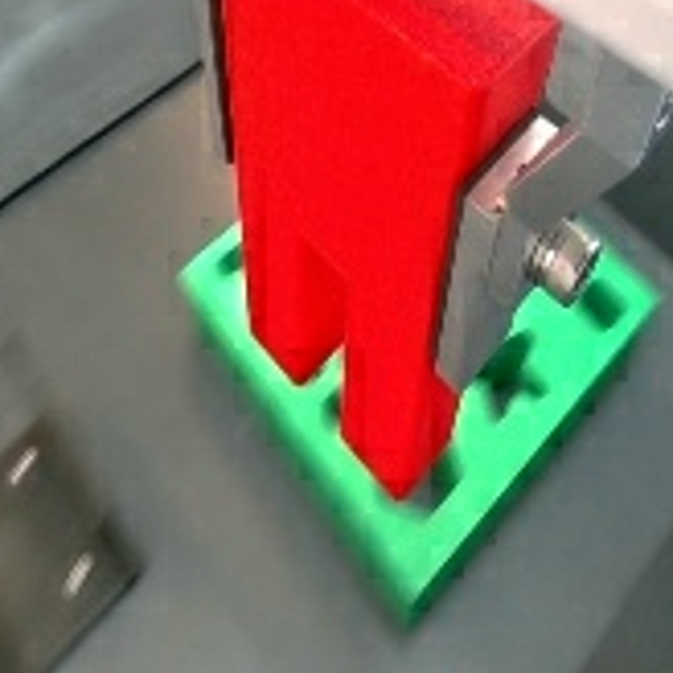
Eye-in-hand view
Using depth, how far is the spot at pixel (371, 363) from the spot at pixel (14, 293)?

approx 0.440 m

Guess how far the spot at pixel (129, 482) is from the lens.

Its depth is about 0.432 m.

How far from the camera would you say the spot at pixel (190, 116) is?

0.584 m or so.

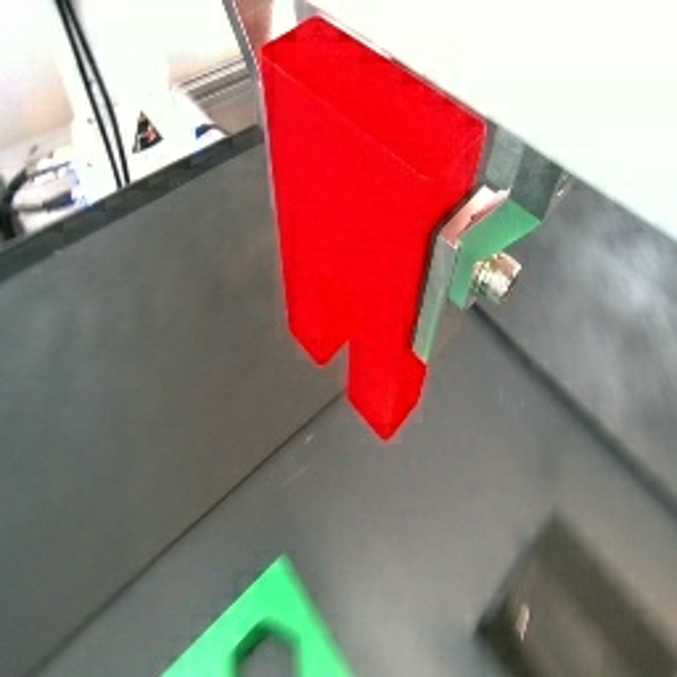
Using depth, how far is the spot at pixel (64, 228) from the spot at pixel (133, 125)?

approx 0.178 m

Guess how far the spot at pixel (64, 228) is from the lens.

Its depth is about 0.323 m.

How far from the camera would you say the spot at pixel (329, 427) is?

0.439 m or so.

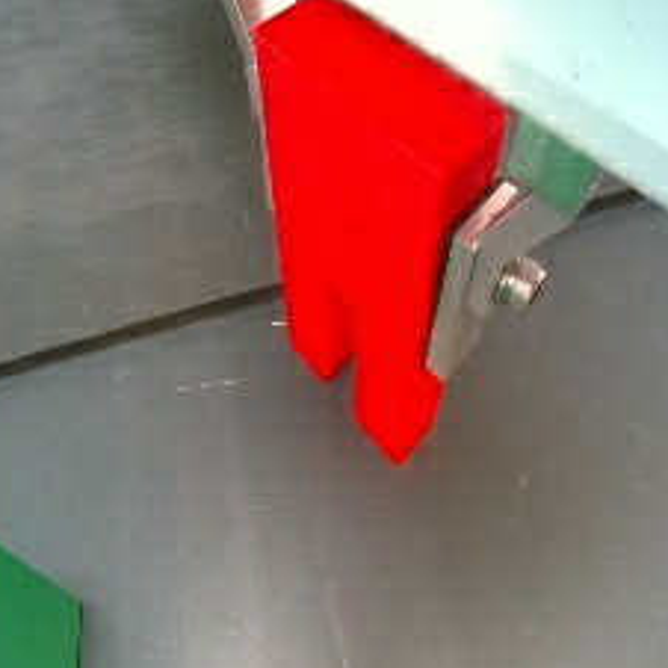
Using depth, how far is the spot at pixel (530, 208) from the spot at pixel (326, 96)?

approx 0.052 m

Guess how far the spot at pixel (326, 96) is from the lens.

Its depth is about 0.115 m.

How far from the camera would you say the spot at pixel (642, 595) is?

0.150 m or so.

